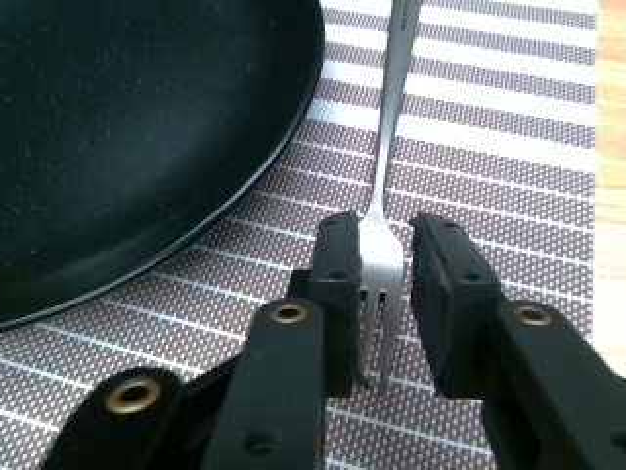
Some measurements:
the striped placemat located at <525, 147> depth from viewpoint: 15.4 cm
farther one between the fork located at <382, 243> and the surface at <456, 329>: the fork located at <382, 243>
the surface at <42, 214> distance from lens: 15.0 cm
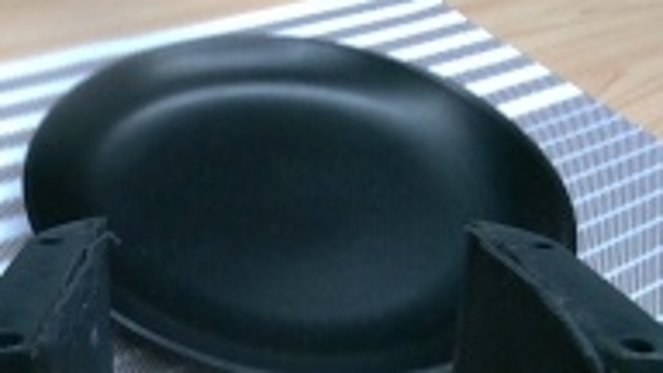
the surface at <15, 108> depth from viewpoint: 33.9 cm
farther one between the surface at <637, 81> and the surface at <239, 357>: the surface at <637, 81>
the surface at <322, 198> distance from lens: 31.2 cm
